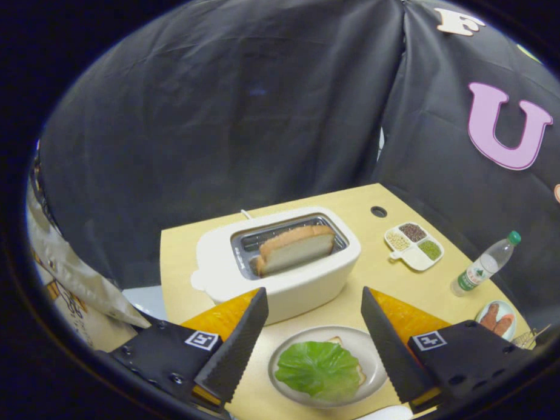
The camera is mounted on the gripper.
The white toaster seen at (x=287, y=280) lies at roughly 8.4in from the camera.
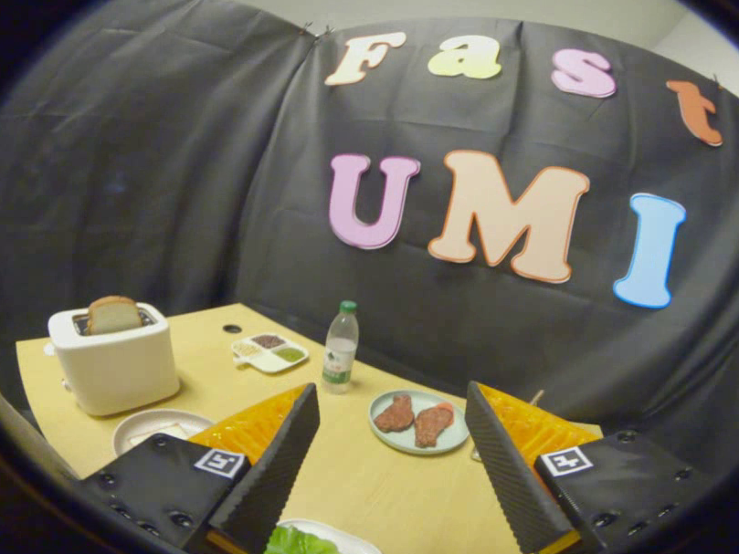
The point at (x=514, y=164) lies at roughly 23.4in from the camera.
